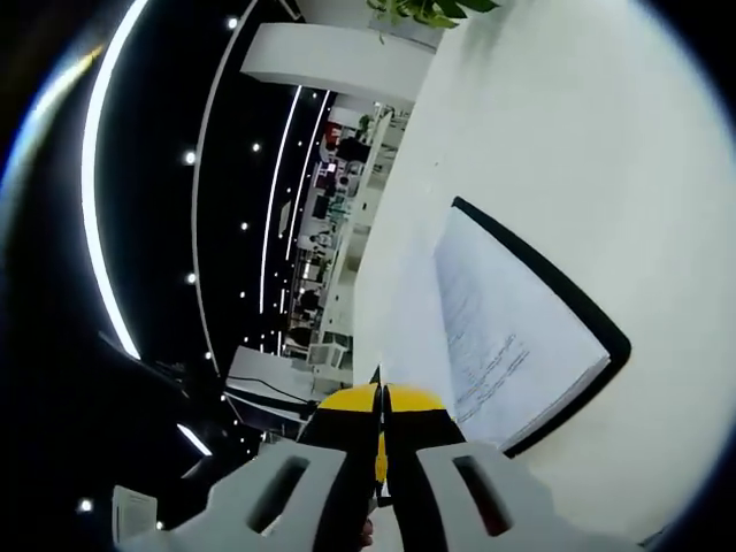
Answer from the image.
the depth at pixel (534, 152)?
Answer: Looks like 19.2 centimeters.
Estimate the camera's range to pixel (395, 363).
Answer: 46.0 centimeters or so.
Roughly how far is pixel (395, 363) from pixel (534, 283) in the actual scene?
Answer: Straight line: 34.3 centimeters.
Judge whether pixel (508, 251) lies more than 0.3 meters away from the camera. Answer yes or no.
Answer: no
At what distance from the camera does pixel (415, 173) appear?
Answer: Pixel (415, 173) sits about 62.0 centimeters away.
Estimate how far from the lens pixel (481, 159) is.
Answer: The camera is 29.9 centimeters from pixel (481, 159).
